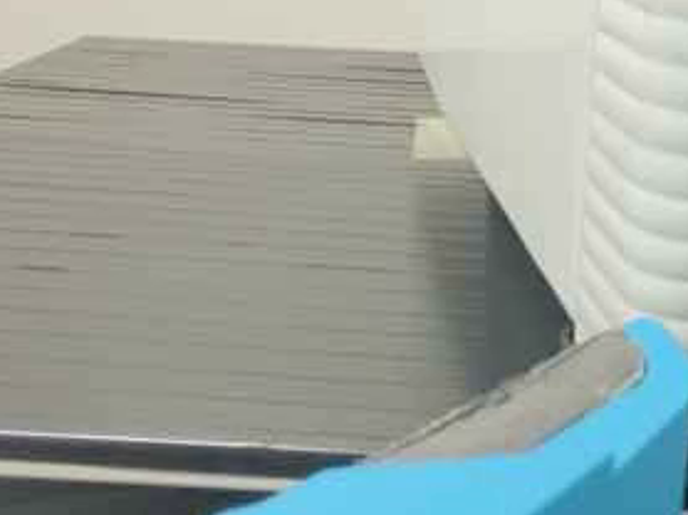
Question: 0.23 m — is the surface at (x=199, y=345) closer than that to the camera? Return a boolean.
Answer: false

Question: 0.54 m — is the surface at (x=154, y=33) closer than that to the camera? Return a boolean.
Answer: false

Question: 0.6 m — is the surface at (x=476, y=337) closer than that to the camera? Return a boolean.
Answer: true

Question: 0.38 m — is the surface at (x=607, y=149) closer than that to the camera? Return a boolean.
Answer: true

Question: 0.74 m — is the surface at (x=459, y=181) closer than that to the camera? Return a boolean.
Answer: true

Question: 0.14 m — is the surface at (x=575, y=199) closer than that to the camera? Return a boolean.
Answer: false

